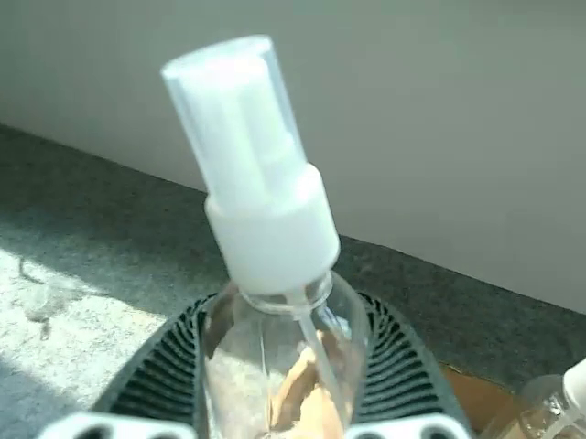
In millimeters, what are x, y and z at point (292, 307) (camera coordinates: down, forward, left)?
(21, 99, 3)

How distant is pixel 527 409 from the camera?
6.80 inches

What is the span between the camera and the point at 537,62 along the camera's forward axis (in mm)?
246

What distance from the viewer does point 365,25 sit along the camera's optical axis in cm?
26.9

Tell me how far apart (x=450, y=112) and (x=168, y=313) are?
23.9 cm

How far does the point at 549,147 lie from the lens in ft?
0.887

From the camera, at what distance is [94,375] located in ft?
0.818

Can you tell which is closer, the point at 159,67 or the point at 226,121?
the point at 226,121

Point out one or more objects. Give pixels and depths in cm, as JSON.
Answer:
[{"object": "capped bottle", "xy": [280, 365], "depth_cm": 9.8}]

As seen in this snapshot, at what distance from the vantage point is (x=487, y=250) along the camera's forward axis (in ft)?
1.086

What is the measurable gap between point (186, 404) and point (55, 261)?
28.7cm

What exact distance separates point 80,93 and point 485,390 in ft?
1.378

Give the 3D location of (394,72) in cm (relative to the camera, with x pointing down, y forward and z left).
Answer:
(-10.0, 28.0, -6.1)

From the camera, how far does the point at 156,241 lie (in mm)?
345

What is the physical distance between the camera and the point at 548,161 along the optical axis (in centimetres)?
27.6

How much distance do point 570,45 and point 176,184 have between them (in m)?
0.338

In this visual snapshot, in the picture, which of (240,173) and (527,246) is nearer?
(240,173)

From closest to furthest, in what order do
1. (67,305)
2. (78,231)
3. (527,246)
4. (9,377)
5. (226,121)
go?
1. (226,121)
2. (9,377)
3. (67,305)
4. (527,246)
5. (78,231)
